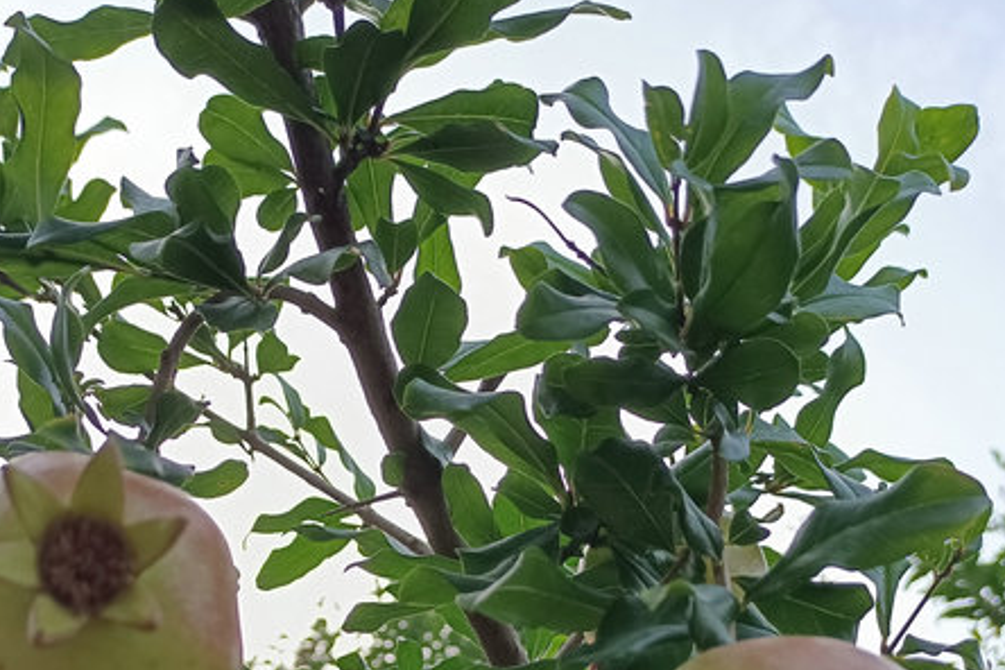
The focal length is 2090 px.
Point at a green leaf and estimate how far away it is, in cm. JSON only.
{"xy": [883, 526], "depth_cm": 54.5}
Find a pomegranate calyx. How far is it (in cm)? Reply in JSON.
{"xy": [80, 553], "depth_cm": 47.2}
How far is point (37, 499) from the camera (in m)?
0.47
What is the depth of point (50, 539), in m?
0.47
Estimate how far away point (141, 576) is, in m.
0.47
